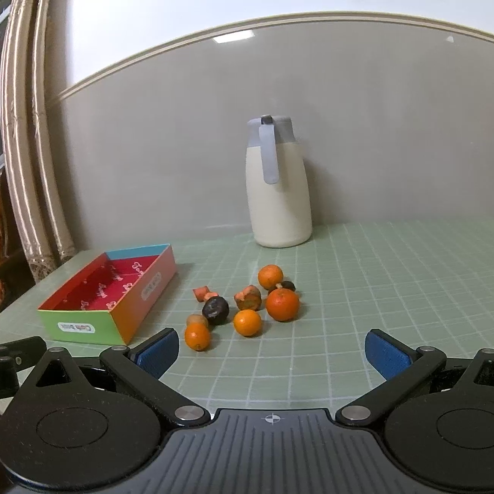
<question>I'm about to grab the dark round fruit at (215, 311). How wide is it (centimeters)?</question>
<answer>Around 3.4 centimetres.</answer>
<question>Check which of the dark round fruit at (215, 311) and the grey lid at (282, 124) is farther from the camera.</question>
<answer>The grey lid.</answer>
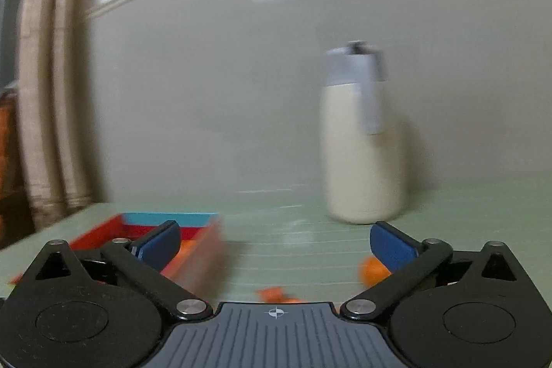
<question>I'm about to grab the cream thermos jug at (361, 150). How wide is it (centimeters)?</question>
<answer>Around 11.8 centimetres.</answer>
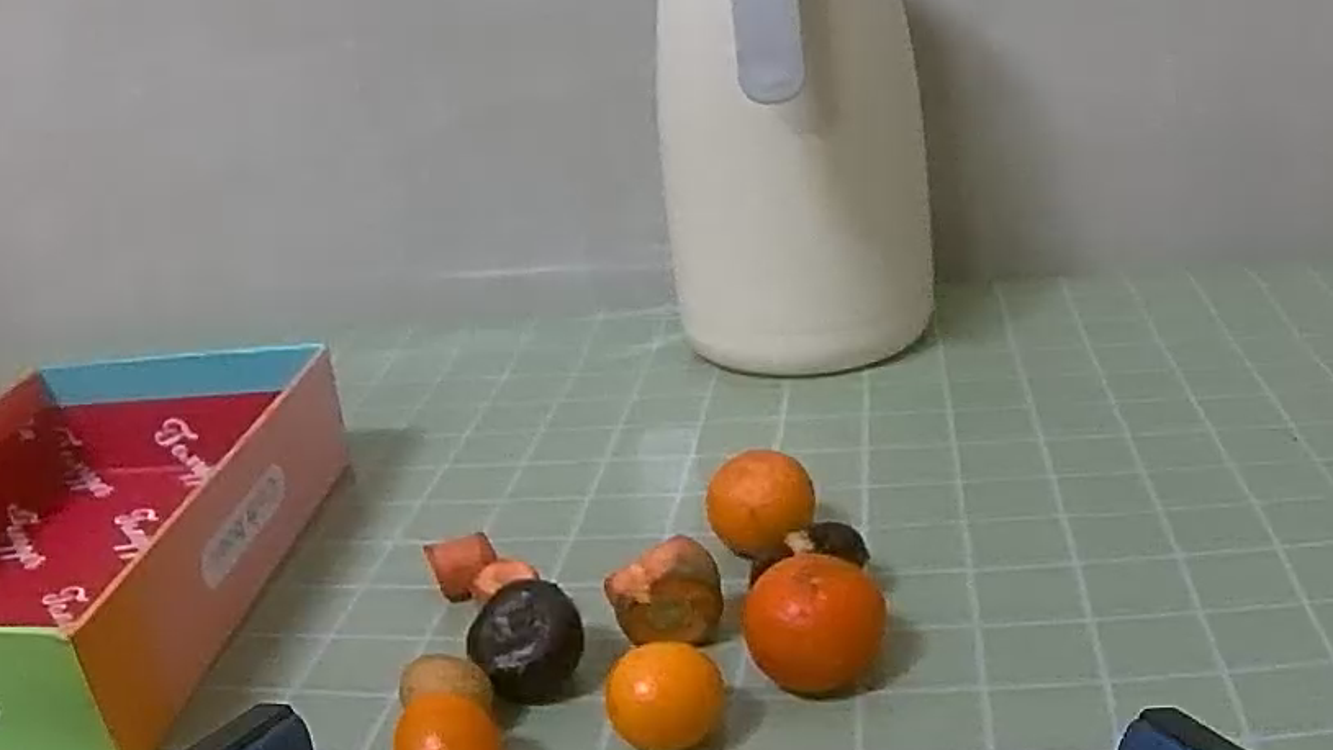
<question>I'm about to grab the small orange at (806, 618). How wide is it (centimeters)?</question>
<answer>Around 4.1 centimetres.</answer>
